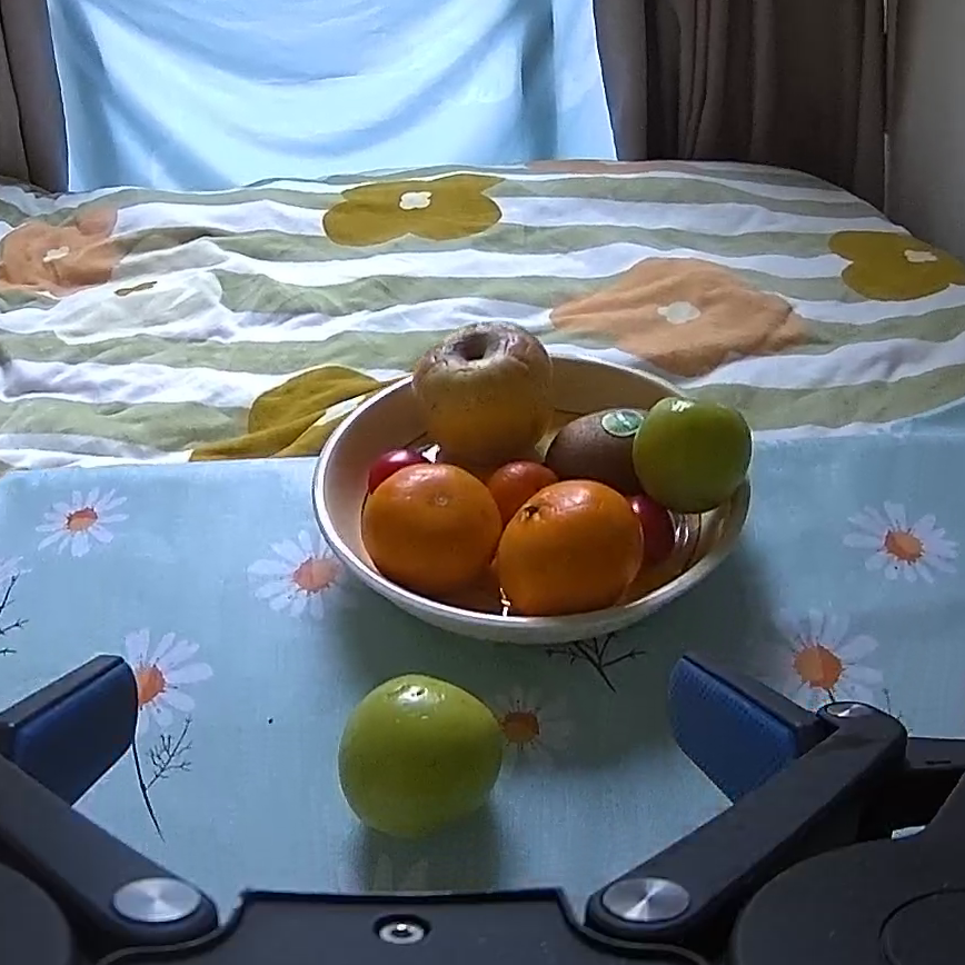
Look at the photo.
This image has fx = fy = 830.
**If the image were wrongly displayed as its mirror image, which way would one look from the kiwi located at (590, 448) to find the green apple located at (417, 749), right or left?**
Right

**From the camera's view, which side of the green apple located at (417, 749) should I push, right or left, to slide it away from the kiwi located at (590, 448)?**
Right

**If fog creeps into the image from the bottom edge, which of the green apple located at (417, 749) or the kiwi located at (590, 448) is swallowed first?**
The green apple

**Scanning the photo from top to bottom, do you reach the green apple located at (417, 749) before the kiwi located at (590, 448)?**
No

